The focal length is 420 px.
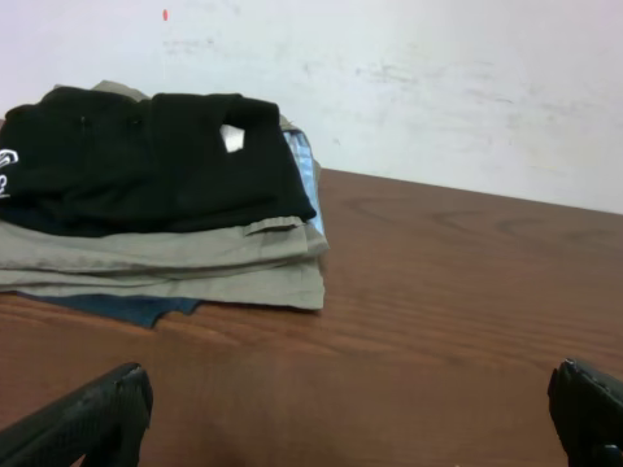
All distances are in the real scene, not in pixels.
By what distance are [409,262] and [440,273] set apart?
0.111 feet

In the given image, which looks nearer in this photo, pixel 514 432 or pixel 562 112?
pixel 514 432

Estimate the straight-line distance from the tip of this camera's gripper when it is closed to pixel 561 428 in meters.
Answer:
0.05

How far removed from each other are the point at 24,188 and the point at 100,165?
0.05 m

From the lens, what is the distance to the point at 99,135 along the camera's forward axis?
0.35 meters

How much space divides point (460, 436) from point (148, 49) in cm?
55.5

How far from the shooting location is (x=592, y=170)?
23.36 inches

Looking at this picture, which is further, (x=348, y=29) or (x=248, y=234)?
(x=348, y=29)

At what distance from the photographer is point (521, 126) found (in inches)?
22.32

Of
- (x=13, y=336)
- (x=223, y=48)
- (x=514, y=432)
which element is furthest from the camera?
(x=223, y=48)

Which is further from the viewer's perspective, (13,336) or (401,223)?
(401,223)

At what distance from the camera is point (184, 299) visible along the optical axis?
1.123 feet

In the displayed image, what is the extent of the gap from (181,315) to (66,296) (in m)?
0.09

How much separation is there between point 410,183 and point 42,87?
0.52 meters

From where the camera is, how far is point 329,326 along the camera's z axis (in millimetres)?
345

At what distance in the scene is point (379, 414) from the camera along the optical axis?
27.8cm

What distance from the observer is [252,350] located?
0.31 m

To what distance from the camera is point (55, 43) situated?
0.56m

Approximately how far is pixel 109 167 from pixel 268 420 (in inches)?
8.55

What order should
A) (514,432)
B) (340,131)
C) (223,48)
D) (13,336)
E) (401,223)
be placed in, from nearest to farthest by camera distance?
(514,432)
(13,336)
(401,223)
(223,48)
(340,131)

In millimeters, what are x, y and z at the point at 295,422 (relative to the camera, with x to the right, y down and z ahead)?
(-10, 119, 268)

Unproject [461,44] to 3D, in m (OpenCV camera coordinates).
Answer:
(0.192, -0.242, 0.521)

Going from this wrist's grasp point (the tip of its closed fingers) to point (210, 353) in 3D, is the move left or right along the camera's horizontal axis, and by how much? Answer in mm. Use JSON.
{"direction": "left", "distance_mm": 79}

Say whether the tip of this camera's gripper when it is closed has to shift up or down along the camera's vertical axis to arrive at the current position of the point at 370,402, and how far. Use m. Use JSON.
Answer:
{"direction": "down", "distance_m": 0.082}

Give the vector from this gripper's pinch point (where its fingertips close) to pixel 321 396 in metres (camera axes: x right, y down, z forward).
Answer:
(-0.001, 0.077, 0.192)

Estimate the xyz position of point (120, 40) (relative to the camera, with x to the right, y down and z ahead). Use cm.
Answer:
(-23.8, -24.2, 55.1)

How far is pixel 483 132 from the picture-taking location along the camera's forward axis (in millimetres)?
576
